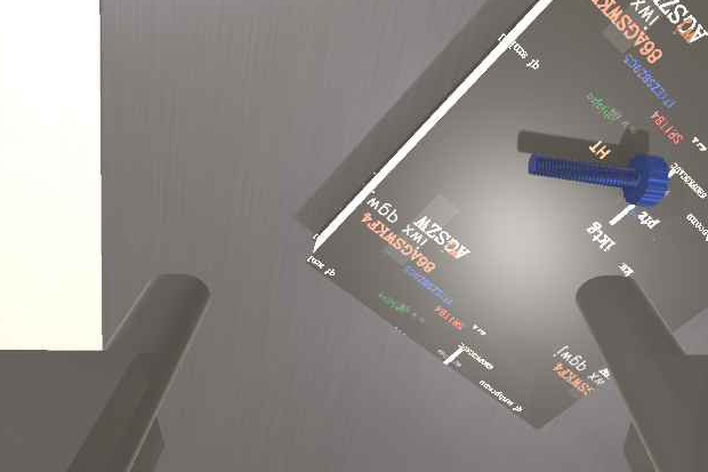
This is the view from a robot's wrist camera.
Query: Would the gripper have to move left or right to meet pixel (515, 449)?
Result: right
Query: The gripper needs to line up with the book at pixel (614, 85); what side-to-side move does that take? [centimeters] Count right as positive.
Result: 8.1
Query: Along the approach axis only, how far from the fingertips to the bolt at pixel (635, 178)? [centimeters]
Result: 9.8
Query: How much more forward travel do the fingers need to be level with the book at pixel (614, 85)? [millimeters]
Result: 111
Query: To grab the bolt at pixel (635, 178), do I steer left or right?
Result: right
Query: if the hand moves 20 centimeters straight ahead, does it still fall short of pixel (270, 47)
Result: No
